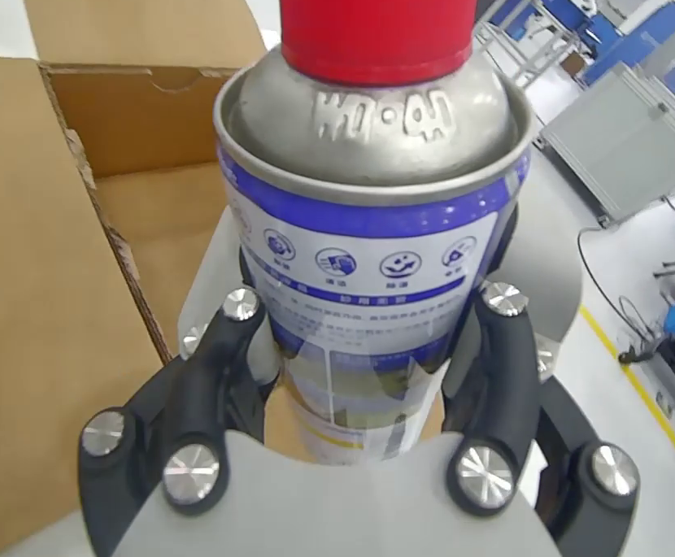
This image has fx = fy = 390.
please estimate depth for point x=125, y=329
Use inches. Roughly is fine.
It's roughly 9 in from the lens.

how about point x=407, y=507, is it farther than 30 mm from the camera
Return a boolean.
True

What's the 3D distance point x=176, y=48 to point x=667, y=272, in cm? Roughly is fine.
approx 395 cm

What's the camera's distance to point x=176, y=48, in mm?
The camera is 347 mm from point x=176, y=48.

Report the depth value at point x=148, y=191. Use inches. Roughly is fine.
Maybe 18 in.

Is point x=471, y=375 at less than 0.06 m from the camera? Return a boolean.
False

